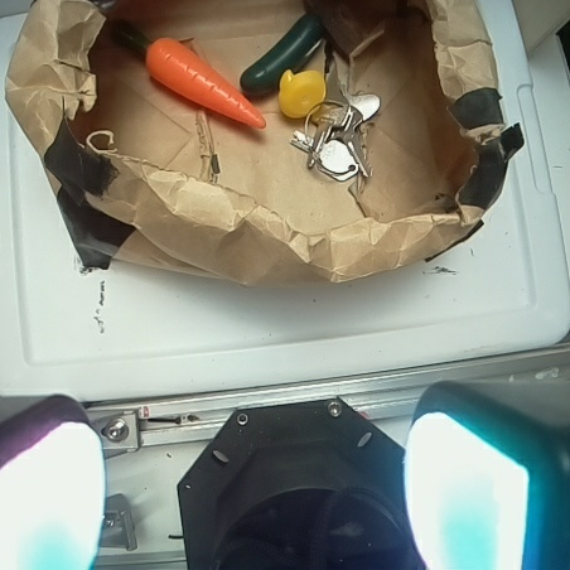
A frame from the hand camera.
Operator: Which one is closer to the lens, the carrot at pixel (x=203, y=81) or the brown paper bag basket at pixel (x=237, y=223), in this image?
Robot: The closer one is the brown paper bag basket.
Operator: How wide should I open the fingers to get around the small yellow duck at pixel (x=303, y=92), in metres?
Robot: Looks like 0.032 m.
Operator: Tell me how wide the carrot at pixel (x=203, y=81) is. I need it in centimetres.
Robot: Close to 2.8 cm.
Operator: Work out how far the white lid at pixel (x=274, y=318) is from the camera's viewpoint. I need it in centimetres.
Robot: That's 29.7 cm.
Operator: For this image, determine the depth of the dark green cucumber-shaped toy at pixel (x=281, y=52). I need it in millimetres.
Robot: 287 mm from the camera.
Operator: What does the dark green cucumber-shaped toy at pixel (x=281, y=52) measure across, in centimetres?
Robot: I'd put it at 2.5 cm.
